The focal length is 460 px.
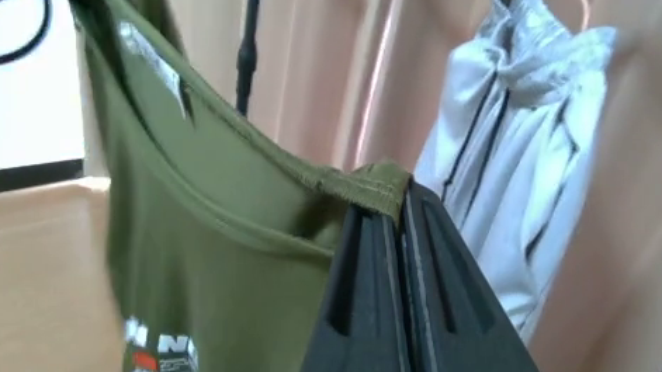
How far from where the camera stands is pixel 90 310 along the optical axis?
3.981ft

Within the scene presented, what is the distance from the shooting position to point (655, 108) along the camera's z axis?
18.71 inches

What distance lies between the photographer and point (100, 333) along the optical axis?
1.154 m

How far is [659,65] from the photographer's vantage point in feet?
1.516

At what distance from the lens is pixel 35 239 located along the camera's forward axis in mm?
1441

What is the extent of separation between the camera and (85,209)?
1601 millimetres
